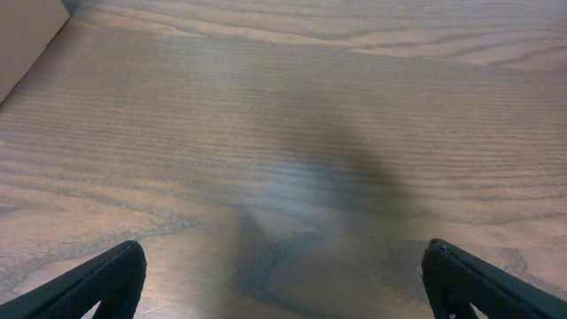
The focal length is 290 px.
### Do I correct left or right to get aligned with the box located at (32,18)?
left

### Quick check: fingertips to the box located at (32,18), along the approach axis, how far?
approx. 18.2 cm

